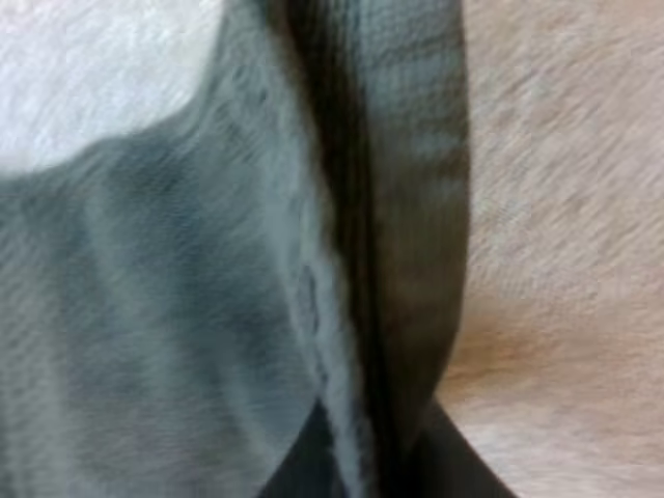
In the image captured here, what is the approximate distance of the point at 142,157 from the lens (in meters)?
0.17
